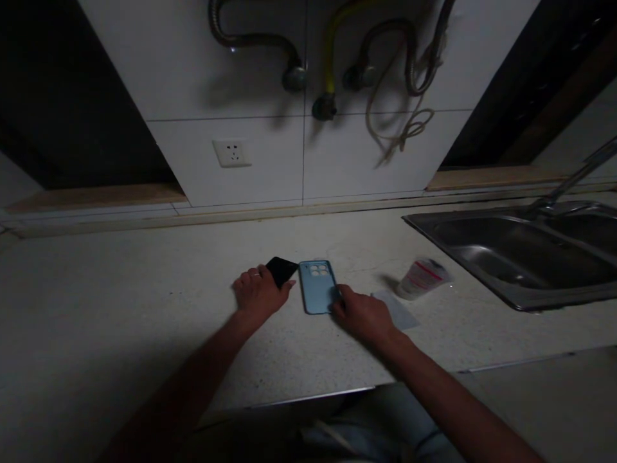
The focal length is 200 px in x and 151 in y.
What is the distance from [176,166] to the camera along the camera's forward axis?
0.514 meters

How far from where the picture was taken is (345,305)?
0.371 meters

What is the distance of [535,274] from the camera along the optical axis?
2.418ft

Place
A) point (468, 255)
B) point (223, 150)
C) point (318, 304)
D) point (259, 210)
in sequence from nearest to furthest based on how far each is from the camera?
point (318, 304), point (223, 150), point (259, 210), point (468, 255)

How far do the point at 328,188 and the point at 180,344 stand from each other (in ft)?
2.096

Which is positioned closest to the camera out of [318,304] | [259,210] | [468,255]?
[318,304]

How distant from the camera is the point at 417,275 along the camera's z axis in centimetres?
38.8

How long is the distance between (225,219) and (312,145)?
0.403 metres

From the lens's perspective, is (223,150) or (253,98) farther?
(223,150)

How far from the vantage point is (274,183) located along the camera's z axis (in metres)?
0.620

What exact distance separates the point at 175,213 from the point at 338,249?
54.0 cm

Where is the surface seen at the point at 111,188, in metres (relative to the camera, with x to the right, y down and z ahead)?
(-0.642, -0.188, 0.599)

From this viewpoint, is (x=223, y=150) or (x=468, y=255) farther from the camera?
(x=468, y=255)

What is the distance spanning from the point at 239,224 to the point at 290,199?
0.206m

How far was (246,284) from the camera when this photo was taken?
15.87 inches

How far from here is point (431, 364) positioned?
11.87 inches

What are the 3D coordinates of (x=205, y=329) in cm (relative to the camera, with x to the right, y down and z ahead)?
(-19.6, 24.8, 36.4)

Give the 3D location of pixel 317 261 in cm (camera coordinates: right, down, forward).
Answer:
(2.2, 10.3, 51.5)

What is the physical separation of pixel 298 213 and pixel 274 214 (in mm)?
87

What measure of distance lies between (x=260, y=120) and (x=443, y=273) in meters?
0.575

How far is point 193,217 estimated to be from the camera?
2.070ft

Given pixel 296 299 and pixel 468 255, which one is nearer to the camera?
pixel 296 299

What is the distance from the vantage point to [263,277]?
42.8 cm
